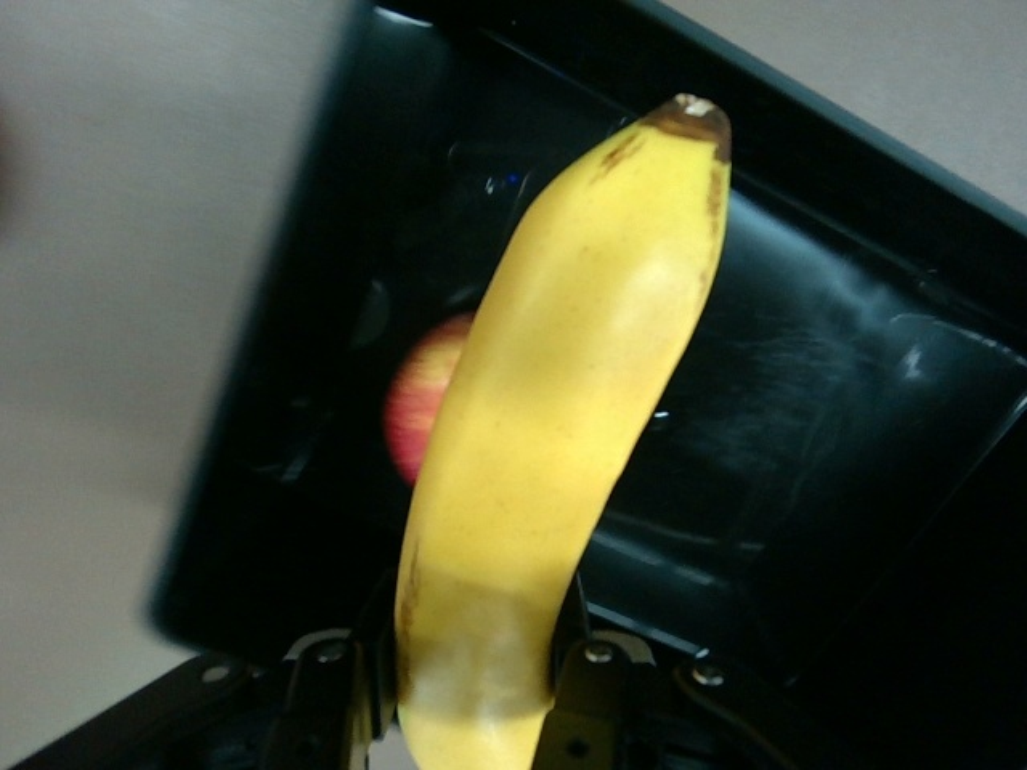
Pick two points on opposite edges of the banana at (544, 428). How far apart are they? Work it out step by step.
True span ≈ 3.7 cm
Edges: (446, 391), (626, 459)
Span in the image = √((626 − 446)² + (459 − 391)²) = 192 px
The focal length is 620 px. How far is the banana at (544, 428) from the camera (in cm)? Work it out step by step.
Distance from the camera = focal length × true span / span in the image = 620 × 3.7 / 192 = 11.9 cm
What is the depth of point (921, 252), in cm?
24.9
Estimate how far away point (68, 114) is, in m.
0.25
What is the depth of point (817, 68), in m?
0.24
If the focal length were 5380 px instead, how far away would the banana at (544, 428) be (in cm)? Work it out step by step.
Distance from the camera = focal length × true span / span in the image = 5380 × 3.7 / 192 = 103.7 cm
